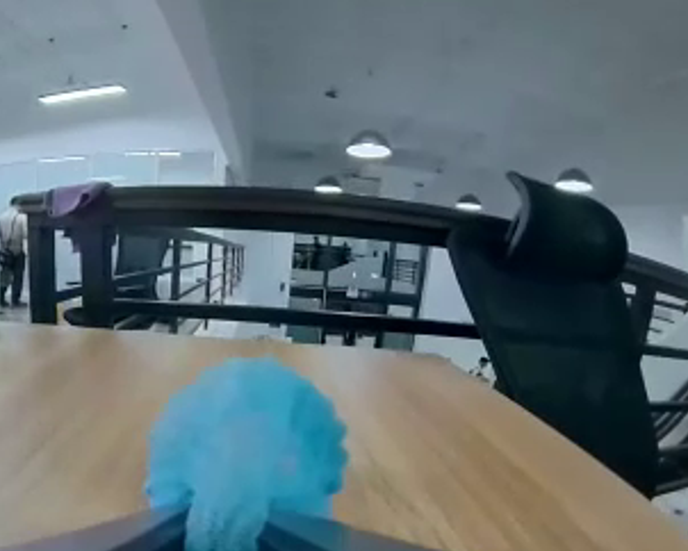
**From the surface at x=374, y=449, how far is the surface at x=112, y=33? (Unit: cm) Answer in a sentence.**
As the crow flies, the surface at x=374, y=449 to the surface at x=112, y=33 is 515.4 centimeters.

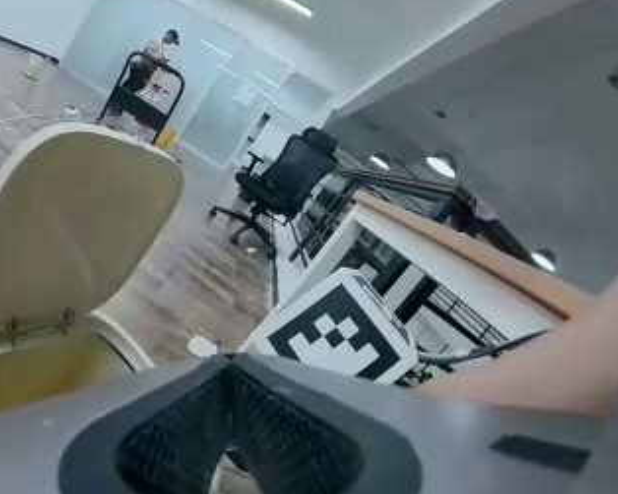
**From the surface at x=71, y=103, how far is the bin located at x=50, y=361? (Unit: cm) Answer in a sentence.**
As the crow flies, the surface at x=71, y=103 to the bin located at x=50, y=361 is 357.1 centimeters.

